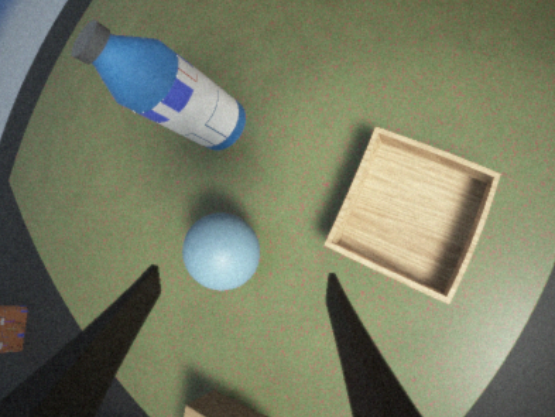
Query: Is the ball right of the gripper or left of it?
Result: Left
Query: Is the tray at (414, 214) right of the gripper or left of it?
Result: Right
Query: Is the bottle right of the gripper or left of it?
Result: Left
